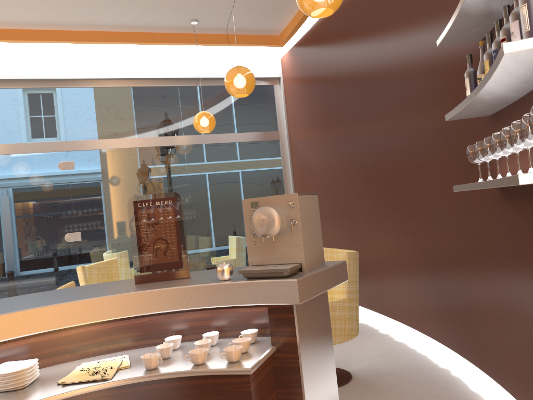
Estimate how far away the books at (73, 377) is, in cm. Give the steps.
Edges: (57, 383), (106, 370)
Real size ~ 19.7 cm
Size in pixels = sqrt((106 - 57)**2 + (383 - 370)**2) = 51 px
Focal length ~ 460 px
Depth = focal length * real size / size in pixels = 460 * 19.7 / 51 = 177.7 cm
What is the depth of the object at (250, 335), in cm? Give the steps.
Edges: (239, 336), (257, 336)
Real size ~ 7.7 cm
Size in pixels = 257 - 239 = 18 px
Depth = focal length * real size / size in pixels = 460 * 7.7 / 18 = 196.8 cm
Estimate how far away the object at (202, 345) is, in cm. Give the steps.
Edges: (194, 344), (210, 344)
Real size ~ 6.8 cm
Size in pixels = 210 - 194 = 16 px
Depth = focal length * real size / size in pixels = 460 * 6.8 / 16 = 195.5 cm
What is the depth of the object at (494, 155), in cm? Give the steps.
Edges: (484, 138), (502, 177)
Real size ~ 21.6 cm
Size in pixels = sqrt((502 - 484)**2 + (177 - 138)**2) = 43 px
Depth = focal length * real size / size in pixels = 460 * 21.6 / 43 = 231.1 cm
